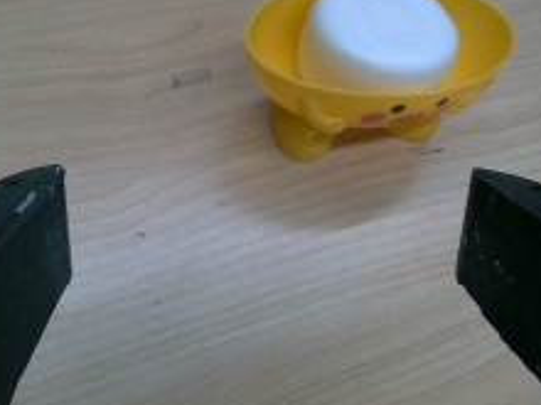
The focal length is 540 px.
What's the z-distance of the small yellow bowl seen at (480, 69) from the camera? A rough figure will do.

Approx. 10 inches

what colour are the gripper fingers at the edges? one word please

black

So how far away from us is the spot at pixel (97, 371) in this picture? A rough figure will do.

Approx. 8 inches

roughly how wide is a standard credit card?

a standard credit card is about 8.6 cm wide.

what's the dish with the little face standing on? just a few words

a wooden surface

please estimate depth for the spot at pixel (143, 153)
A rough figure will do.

Approx. 10 inches

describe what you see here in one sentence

a white, rounded bar that looks like soap sits in a yellow dish with a cute face and little feet on a light wood surface, with dark gripper fingers at both sides.

